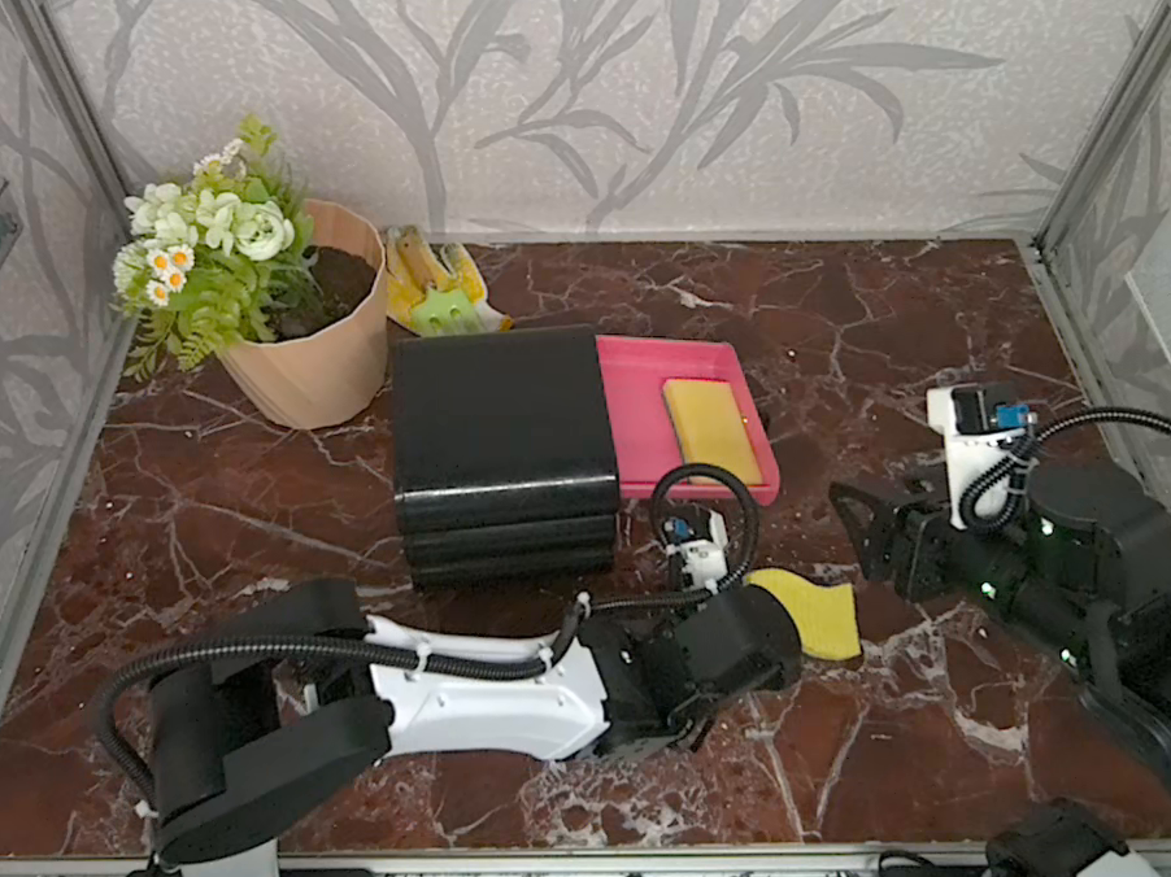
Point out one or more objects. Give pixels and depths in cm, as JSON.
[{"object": "green white artificial flowers", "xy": [207, 256], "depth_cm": 81.4}, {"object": "beige flower pot", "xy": [316, 374], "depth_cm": 94.3}]
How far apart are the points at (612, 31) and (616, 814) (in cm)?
77.3
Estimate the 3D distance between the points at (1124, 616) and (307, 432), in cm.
79.0
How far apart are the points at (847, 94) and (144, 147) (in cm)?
84.1
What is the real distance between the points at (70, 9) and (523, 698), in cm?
87.5
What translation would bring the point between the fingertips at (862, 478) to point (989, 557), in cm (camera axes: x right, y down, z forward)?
4.1, 3.0, -12.1
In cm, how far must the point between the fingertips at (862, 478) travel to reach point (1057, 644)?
18.9
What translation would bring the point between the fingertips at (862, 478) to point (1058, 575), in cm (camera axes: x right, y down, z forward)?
4.8, 2.4, -18.7
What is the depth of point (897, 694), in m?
0.87
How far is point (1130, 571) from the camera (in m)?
0.49
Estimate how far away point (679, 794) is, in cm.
81.5
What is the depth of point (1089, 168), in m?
1.15
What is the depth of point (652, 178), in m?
1.21
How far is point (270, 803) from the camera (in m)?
0.44
